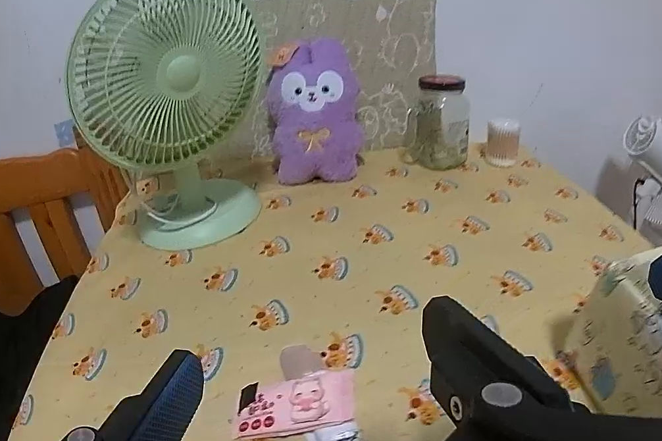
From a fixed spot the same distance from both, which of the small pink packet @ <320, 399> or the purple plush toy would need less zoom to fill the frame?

the purple plush toy

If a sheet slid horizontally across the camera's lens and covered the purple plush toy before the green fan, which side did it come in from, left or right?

right

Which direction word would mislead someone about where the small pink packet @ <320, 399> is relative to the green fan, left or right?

left

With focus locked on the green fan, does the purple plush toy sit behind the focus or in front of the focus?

behind the focus

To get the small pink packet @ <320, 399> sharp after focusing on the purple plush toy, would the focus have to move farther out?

no

